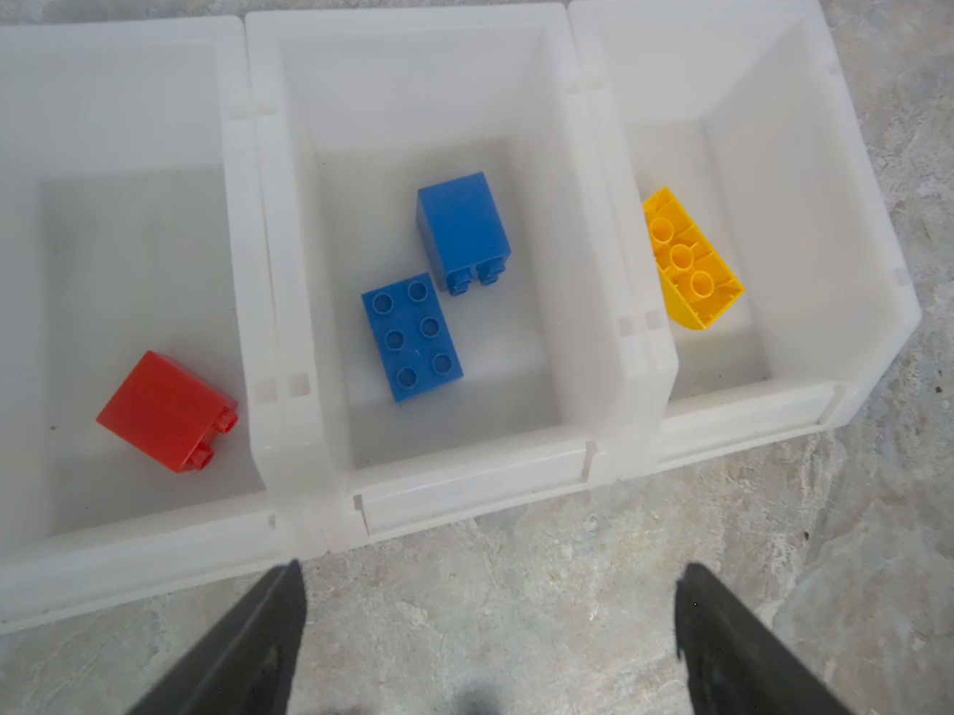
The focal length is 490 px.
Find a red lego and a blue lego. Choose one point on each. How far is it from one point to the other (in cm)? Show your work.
Red lego: pixel (165, 411), depth ≈ 19.7 cm
Blue lego: pixel (459, 218), depth ≈ 21.7 cm
Offset in the image plane ≈ 14.0 cm
Depth offset = 21.7 - 19.7 = 2.0 cm
Straight-line distance = √(offset in the image plane² + depth offset²) = √(14.0² + 2.0²) = 14.1 cm
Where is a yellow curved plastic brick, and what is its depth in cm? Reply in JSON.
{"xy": [699, 281], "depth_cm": 24.8}
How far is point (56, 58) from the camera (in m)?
0.160
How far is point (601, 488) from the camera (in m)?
0.239
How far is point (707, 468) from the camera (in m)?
0.250
